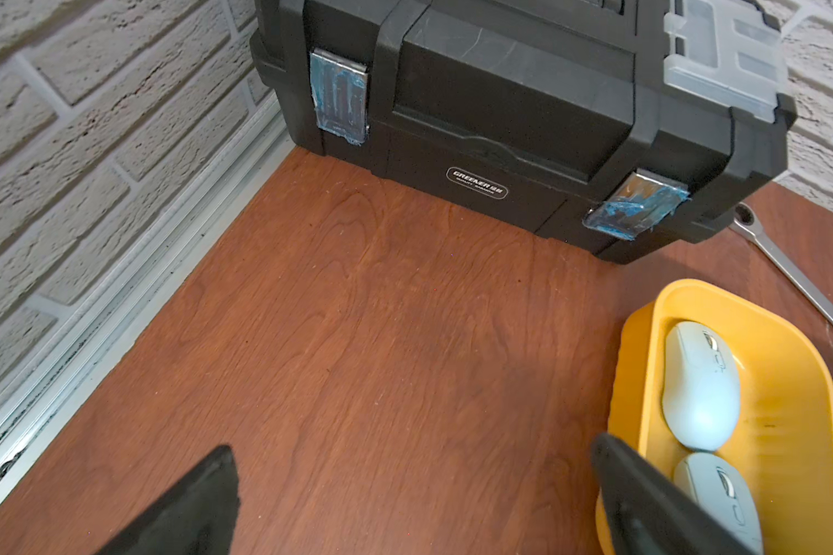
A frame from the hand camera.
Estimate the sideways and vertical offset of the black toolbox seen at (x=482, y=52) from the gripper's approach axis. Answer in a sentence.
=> It's 0.041 m right and 0.079 m up in the gripper's frame.
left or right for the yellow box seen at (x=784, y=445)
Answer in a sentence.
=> The answer is right.
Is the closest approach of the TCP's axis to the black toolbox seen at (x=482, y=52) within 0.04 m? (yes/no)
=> no
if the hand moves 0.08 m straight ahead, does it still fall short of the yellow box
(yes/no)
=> yes
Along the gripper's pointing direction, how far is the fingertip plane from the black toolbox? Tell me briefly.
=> Around 0.220 m forward.
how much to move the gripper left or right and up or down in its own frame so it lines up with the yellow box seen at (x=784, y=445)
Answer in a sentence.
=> Aligning the claw with the yellow box seen at (x=784, y=445) in the gripper's own frame takes 0.321 m right and 0.215 m down.
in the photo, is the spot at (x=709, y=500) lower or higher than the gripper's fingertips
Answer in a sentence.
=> The spot at (x=709, y=500) is lower in the photo.
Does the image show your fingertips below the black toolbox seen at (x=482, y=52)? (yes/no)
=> Yes.
